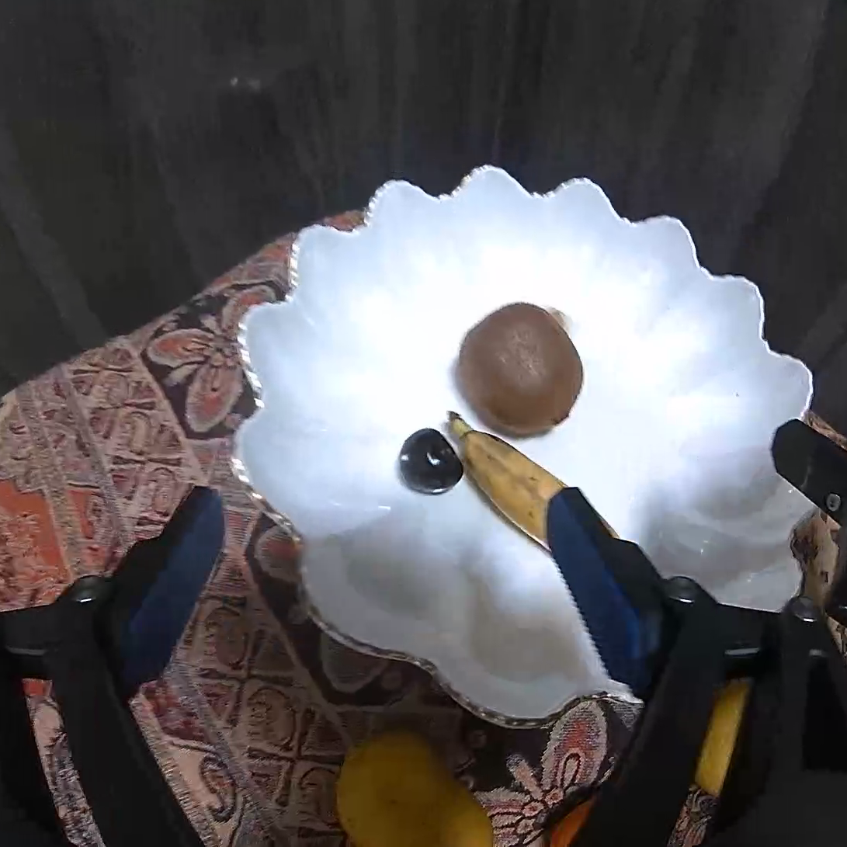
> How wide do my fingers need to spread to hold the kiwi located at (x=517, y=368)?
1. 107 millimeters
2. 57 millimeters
2
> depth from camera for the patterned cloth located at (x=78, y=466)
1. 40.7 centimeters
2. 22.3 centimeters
2
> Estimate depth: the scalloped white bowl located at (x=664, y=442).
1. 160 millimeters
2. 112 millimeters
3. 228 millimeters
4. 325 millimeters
3
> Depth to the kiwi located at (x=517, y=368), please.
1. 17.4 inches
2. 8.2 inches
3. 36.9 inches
2
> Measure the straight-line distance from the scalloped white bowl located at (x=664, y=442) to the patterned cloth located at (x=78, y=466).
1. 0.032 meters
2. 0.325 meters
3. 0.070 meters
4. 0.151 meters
2
